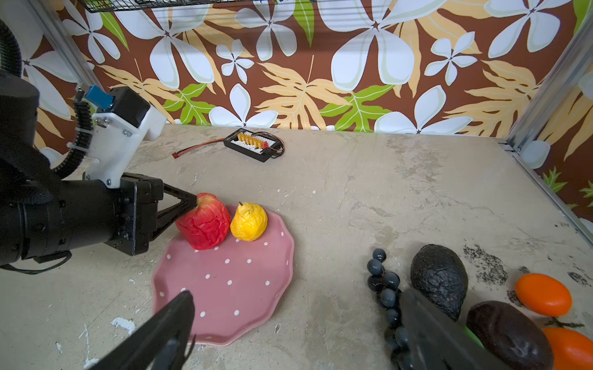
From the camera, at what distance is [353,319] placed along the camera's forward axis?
255 millimetres

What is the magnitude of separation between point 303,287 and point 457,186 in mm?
349

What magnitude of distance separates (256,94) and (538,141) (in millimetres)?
701

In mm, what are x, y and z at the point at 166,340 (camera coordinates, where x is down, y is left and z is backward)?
(53, 47, -76)

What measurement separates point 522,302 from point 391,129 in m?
0.429

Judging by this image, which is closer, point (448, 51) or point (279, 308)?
point (279, 308)

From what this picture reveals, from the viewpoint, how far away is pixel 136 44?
1.833 ft

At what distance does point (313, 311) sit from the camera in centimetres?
26.4

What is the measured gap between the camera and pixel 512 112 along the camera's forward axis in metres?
0.496

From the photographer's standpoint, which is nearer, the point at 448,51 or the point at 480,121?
the point at 448,51

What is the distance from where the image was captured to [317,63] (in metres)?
0.510

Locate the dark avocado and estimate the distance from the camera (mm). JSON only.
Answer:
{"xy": [439, 278], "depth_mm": 237}

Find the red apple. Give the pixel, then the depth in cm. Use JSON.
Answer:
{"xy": [206, 224], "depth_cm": 28.6}

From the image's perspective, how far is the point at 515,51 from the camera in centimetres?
42.6

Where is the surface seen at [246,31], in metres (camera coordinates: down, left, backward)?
(-0.340, 0.116, -0.493)

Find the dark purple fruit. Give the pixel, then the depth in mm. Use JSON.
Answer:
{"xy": [510, 333], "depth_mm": 194}

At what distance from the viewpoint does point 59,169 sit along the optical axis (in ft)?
0.584

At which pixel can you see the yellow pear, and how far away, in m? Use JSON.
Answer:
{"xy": [249, 221], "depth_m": 0.305}

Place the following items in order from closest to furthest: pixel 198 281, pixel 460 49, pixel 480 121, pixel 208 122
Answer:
pixel 198 281, pixel 460 49, pixel 480 121, pixel 208 122

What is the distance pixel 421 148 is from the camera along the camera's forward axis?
49.1cm
